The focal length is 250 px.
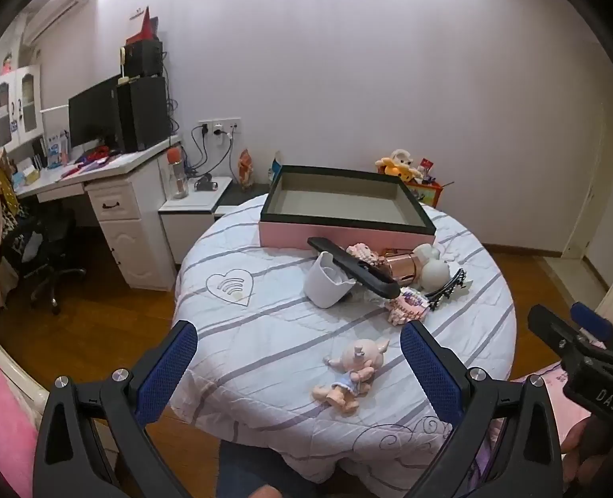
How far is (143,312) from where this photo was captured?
1.072 m

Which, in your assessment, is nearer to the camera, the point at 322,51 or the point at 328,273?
the point at 328,273

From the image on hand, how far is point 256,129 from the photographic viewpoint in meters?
1.216

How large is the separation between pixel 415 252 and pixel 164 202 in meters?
1.208

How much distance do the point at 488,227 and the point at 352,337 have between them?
1949 millimetres

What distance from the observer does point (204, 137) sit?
1.204 metres

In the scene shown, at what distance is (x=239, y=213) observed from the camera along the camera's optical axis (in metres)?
0.468

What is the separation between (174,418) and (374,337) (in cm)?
91.2

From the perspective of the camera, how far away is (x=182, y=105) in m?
1.090

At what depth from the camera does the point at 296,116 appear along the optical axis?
1.178 metres

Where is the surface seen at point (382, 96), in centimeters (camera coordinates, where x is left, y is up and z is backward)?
(-41.8, 82.5, -109.6)

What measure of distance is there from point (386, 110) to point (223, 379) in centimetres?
139.5

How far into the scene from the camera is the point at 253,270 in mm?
343

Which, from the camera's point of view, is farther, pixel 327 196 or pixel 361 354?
pixel 327 196

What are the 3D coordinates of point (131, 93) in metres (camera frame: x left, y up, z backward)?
(0.785, 0.716, -0.730)

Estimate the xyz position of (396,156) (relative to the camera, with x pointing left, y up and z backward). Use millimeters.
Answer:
(-451, 458, -1103)

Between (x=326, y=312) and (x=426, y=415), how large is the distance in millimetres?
172

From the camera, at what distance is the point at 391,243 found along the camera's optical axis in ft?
1.232

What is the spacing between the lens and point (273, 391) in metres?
0.208

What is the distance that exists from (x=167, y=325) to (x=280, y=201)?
3.132ft

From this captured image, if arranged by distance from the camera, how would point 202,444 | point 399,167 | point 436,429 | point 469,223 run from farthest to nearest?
point 469,223
point 399,167
point 202,444
point 436,429

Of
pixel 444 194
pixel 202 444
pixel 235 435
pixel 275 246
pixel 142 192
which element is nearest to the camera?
pixel 235 435

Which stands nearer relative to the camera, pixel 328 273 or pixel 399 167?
pixel 328 273
